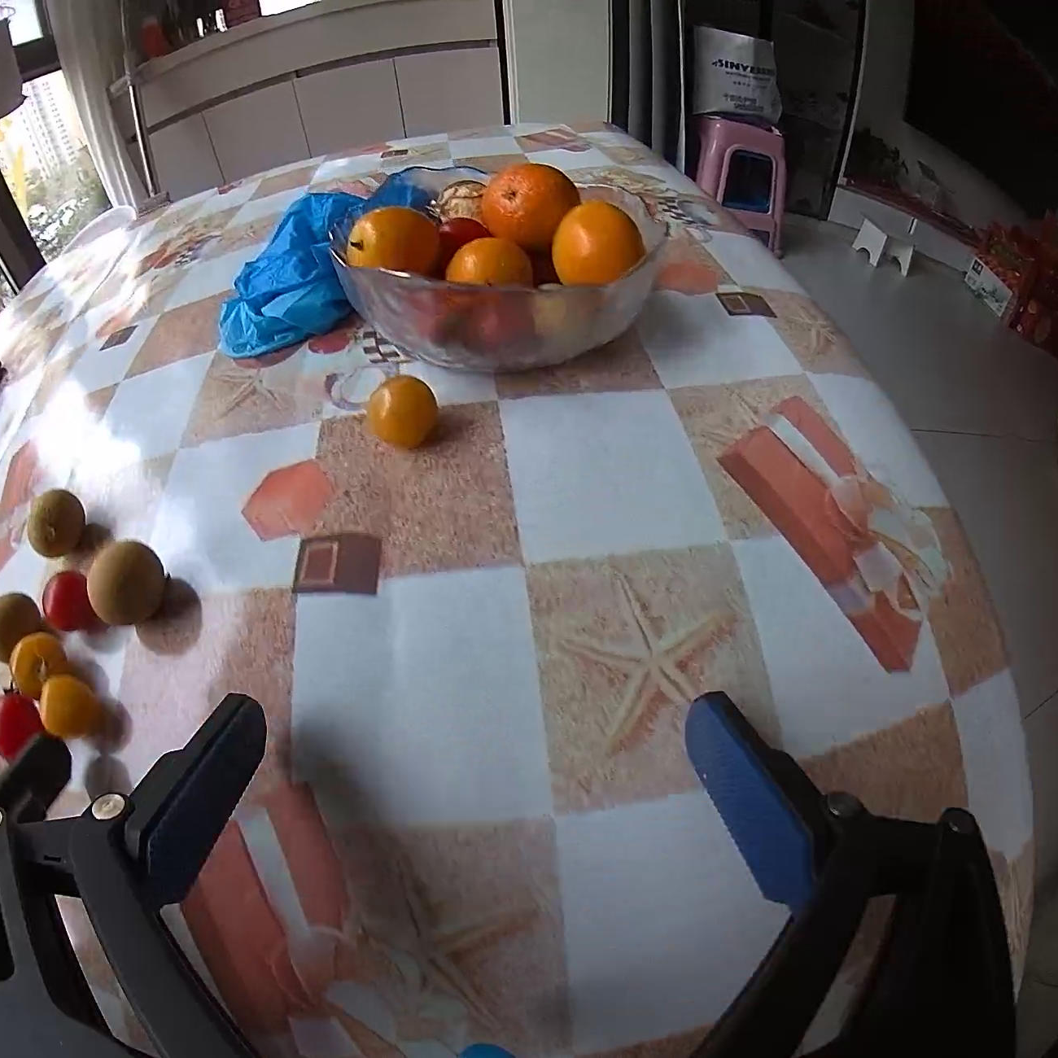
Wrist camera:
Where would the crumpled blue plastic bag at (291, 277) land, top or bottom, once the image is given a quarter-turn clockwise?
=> Top.
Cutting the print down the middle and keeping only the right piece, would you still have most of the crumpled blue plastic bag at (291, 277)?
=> No.
